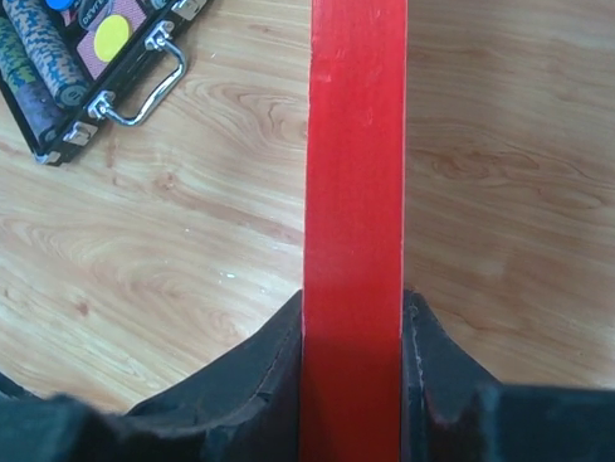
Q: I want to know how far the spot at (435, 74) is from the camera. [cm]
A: 43
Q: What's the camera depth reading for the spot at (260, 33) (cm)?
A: 52
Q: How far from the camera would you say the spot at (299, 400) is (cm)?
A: 11
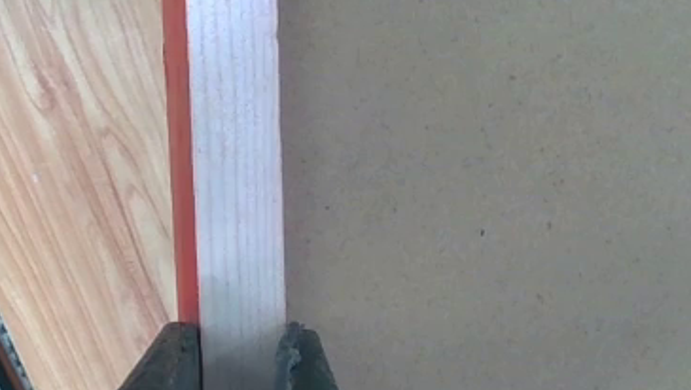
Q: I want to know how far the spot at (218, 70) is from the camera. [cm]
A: 13
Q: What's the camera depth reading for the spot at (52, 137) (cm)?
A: 31
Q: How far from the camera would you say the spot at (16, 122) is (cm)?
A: 31
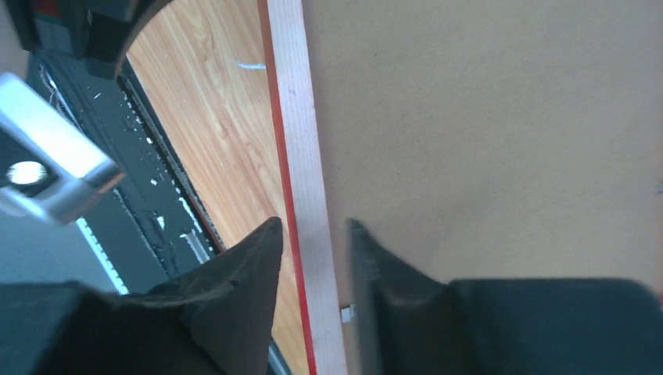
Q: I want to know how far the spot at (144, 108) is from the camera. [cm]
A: 34
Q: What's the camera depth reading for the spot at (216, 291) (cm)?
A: 7
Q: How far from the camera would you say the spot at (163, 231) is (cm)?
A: 36
